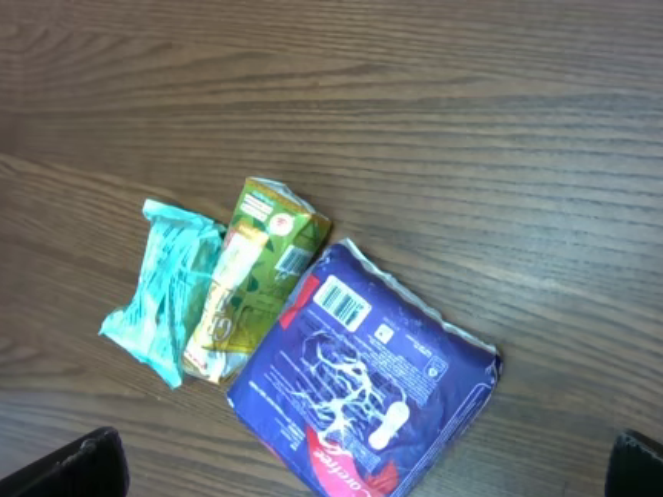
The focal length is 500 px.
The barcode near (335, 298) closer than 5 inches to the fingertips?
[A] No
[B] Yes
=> [A]
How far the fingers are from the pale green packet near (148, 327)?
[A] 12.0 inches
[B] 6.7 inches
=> [A]
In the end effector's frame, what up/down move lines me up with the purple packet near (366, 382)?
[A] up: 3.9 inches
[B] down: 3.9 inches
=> [B]
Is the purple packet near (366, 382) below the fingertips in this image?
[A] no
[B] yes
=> [A]
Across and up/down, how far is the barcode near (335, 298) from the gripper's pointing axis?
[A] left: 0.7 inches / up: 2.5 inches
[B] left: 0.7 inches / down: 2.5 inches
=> [B]
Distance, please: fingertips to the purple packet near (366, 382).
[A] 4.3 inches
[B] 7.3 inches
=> [B]
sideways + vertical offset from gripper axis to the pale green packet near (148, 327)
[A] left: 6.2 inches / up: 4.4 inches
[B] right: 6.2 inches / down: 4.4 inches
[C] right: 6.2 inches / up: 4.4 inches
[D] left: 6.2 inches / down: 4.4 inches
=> [D]
